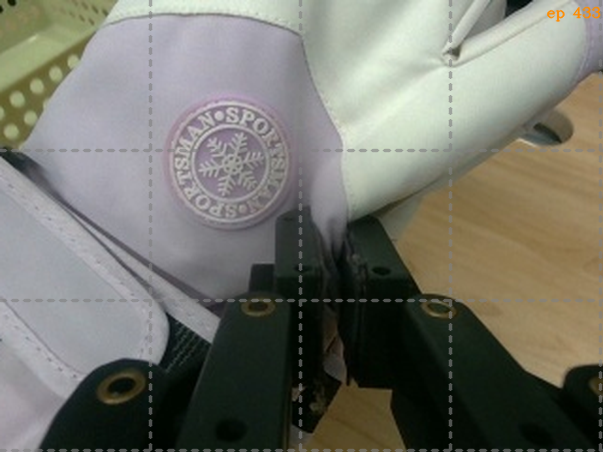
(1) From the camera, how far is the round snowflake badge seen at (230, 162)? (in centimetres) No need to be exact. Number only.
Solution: 9
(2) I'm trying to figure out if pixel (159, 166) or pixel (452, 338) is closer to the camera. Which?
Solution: pixel (452, 338)
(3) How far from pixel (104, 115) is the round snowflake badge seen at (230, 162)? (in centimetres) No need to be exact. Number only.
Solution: 3
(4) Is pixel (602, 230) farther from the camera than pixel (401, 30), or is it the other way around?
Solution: pixel (602, 230)
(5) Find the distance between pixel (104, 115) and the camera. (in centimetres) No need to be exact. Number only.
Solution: 9
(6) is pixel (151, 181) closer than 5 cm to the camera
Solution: no
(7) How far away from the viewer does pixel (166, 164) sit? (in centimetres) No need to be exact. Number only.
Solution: 9
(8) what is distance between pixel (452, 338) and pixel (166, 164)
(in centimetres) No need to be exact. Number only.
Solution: 7
